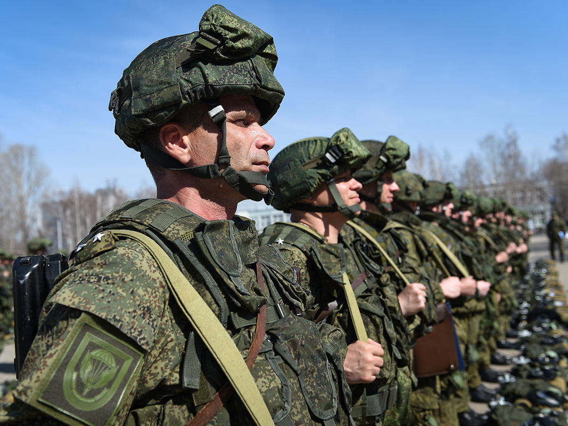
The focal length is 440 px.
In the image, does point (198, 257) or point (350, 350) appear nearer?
point (198, 257)

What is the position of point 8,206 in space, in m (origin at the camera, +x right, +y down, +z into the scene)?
(-27.64, -0.67, 43.41)

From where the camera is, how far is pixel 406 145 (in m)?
5.41

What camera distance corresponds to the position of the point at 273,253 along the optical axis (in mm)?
2286

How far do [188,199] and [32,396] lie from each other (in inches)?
36.6

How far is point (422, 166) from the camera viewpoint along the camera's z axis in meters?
59.3

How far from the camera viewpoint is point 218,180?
1.80 metres

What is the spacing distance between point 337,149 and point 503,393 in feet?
17.0

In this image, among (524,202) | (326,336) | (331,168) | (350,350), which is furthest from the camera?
(524,202)

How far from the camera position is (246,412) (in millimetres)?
1413

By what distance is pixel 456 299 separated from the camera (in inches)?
245

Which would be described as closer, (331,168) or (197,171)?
(197,171)

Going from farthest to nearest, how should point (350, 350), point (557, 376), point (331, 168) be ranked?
1. point (557, 376)
2. point (331, 168)
3. point (350, 350)

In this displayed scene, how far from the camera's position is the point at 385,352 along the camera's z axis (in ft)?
10.2

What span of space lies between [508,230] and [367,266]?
13983 mm

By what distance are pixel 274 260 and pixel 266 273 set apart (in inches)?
8.7

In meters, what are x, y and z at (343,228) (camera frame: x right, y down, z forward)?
(0.54, 0.14, 4.06)

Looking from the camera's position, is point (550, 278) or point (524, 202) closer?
point (550, 278)

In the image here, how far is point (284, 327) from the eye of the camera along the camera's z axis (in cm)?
172

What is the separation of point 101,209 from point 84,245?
46204 millimetres

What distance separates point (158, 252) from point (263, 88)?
855 mm

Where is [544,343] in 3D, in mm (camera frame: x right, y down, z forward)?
(5100, 2547, 8755)

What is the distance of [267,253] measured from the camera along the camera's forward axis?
7.39 feet
